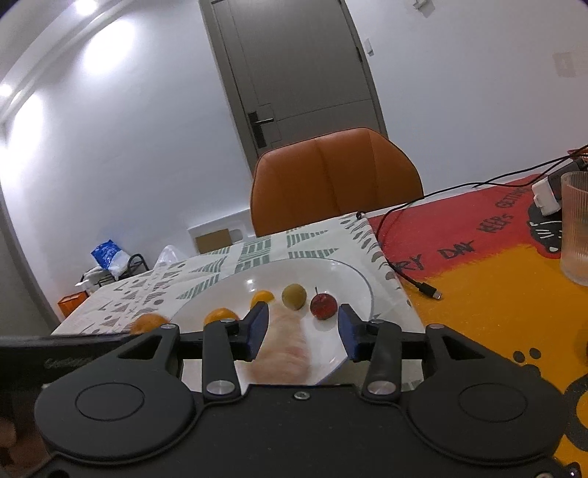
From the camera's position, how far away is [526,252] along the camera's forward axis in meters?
0.25

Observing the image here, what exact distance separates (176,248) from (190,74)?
45.18 inches

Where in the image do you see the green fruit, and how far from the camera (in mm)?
[294, 296], 274 mm

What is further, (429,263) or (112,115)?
(112,115)

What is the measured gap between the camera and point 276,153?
2.468 feet

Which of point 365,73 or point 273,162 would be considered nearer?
point 273,162

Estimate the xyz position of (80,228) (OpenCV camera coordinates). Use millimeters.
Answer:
(-1820, -113, 1709)

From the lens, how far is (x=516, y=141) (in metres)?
0.55

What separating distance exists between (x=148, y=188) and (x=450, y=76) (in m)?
1.83

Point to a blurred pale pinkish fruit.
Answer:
(285, 349)

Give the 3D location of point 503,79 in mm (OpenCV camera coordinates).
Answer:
(542, -439, 485)

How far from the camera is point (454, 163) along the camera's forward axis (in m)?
0.95

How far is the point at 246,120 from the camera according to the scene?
152.6cm

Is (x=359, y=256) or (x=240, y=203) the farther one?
(x=240, y=203)

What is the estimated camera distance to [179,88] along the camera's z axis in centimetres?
142.1

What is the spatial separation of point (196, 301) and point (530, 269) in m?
0.38

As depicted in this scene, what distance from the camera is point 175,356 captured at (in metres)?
0.07

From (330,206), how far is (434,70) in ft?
2.27

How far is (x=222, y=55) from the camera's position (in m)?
1.36
